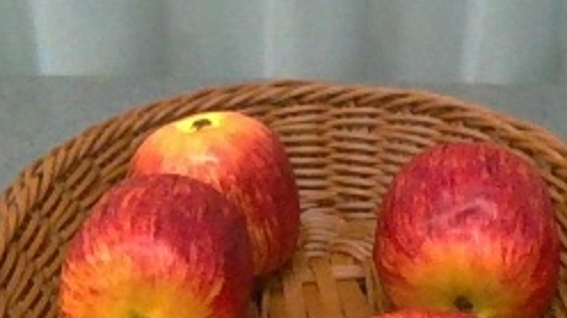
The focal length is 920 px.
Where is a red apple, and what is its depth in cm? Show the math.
Pixel: (465, 220)
Edges: (381, 210), (559, 251)
Apparent size = sqrt((559 - 381)**2 + (251 - 210)**2) = 183 px
True size ~ 6.6 cm
Depth = focal length * true size / apparent size = 920 * 6.6 / 183 = 33.2 cm
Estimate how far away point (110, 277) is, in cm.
29.3
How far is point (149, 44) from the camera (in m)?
0.669
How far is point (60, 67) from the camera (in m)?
0.654
